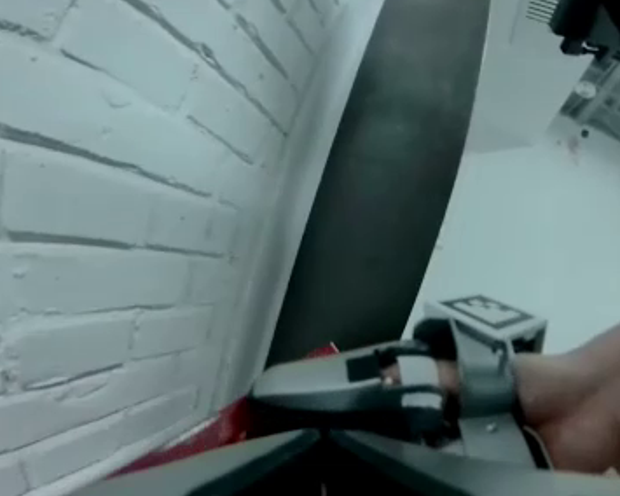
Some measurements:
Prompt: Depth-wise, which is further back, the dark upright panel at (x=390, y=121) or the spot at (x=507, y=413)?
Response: Farther: the dark upright panel at (x=390, y=121)

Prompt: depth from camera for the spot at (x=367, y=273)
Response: About 0.383 m.

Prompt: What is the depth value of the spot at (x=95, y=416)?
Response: The depth is 0.188 m.

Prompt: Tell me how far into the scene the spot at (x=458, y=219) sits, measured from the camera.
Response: I'd say 2.944 m.

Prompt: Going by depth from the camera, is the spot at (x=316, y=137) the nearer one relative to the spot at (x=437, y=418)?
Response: no

